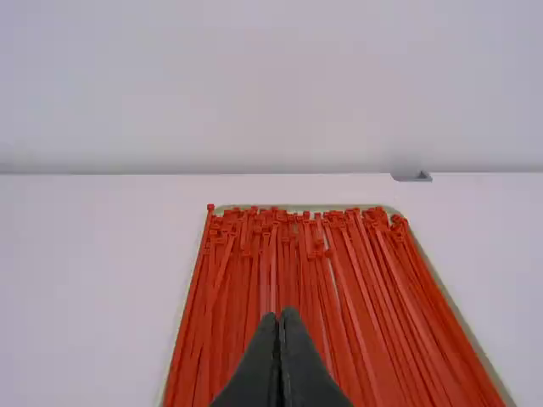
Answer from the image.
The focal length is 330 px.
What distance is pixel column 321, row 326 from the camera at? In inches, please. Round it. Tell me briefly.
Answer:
Looking through the camera, pixel column 321, row 326 is about 12 inches away.
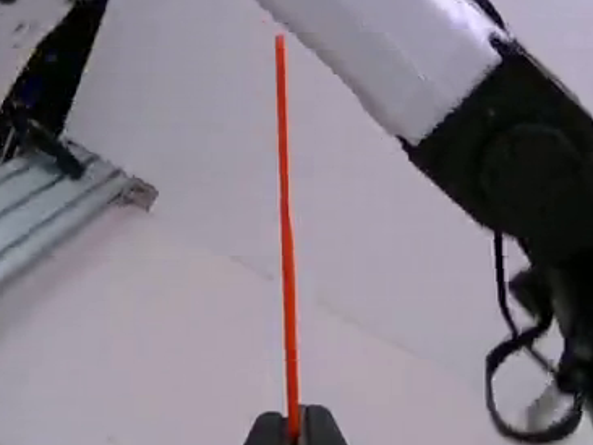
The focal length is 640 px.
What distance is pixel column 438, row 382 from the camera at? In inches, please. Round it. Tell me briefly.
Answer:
Looking through the camera, pixel column 438, row 382 is about 35 inches away.
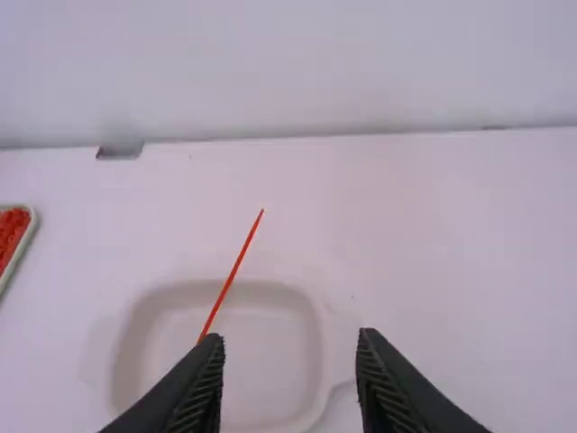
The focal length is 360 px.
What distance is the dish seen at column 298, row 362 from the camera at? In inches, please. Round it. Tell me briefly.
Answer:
Looking through the camera, the dish seen at column 298, row 362 is about 13 inches away.
